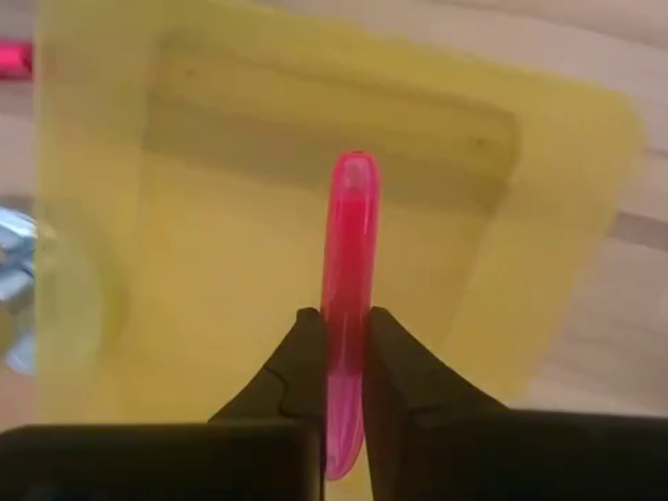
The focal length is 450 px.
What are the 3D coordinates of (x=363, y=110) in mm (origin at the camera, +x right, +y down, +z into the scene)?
(13, -61, 200)

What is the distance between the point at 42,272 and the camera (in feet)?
0.76

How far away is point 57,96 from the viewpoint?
202 mm

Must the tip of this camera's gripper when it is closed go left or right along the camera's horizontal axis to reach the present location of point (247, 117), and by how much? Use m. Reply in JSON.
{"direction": "left", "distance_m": 0.040}

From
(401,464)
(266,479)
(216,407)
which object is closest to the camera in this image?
(266,479)

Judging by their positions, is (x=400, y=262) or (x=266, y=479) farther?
(x=400, y=262)

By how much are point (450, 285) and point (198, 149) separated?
0.453 ft

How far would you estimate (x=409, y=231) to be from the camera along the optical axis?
21.8 centimetres

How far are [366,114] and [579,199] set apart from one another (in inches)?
4.02

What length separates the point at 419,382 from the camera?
0.232ft

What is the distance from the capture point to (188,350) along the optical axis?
24.6 cm

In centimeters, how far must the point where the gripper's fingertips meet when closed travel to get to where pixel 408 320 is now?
13.1

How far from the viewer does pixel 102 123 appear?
205mm

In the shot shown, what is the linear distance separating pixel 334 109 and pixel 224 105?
5.0cm

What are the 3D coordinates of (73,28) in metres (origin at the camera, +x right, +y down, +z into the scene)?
(-0.117, -0.100, 0.191)

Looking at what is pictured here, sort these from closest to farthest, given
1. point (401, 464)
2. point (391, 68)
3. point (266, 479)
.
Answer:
1. point (266, 479)
2. point (401, 464)
3. point (391, 68)

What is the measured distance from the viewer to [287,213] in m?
0.22

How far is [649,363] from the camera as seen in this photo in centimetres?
23.8

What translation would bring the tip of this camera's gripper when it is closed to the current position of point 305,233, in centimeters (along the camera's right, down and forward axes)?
(-1.4, -2.8, 11.0)

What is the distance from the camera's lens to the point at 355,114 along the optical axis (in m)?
0.20

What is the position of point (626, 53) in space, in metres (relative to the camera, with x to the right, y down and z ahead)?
(0.116, -0.078, 0.190)

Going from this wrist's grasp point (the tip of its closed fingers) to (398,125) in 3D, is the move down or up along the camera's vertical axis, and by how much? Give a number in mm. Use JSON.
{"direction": "up", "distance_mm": 74}

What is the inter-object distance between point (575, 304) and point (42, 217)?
272 millimetres

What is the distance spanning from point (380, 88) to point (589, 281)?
0.13 metres

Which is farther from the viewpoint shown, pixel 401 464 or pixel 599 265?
pixel 599 265

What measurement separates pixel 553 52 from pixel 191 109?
155 mm

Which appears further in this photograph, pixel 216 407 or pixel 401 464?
pixel 216 407
